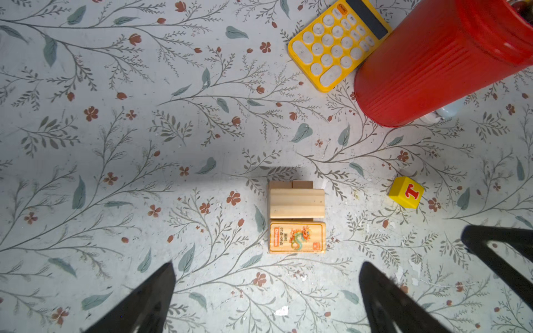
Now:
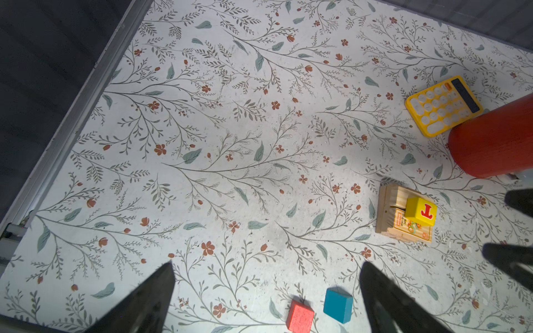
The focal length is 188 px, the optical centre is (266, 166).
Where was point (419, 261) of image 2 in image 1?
[331, 263]
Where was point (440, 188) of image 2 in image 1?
[349, 157]
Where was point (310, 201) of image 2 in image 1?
[169, 238]
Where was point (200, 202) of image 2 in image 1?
out of view
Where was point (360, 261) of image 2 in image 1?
[252, 294]
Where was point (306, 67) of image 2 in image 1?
[131, 38]
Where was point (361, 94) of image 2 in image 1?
[223, 56]
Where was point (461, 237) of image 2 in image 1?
[381, 214]
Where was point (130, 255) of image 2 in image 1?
out of view
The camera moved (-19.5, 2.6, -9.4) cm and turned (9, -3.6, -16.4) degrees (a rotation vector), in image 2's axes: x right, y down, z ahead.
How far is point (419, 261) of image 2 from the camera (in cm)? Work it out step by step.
In image 1: (331, 263)
Lens distortion: small, but non-square pixels can throw off triangulation
Estimated depth ≈ 30.5 cm
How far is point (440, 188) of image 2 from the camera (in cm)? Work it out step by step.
In image 1: (349, 157)
Lens distortion: small
Without the rotation = (349, 157) rotated by (-9, 3.6, 16.4) degrees = (360, 213)
Disparity in x = 360 − 440 = -80 px
Pixels from centre = 360 − 266 = 94 px
Depth = (focal length × move right − pixels from centre × move ahead) / disparity = (188 × (-19.5) − 94 × (-9.4)) / (-80) = (-3666 − (-883.6)) / (-80) = -2782.4 / (-80) = 34.8 cm
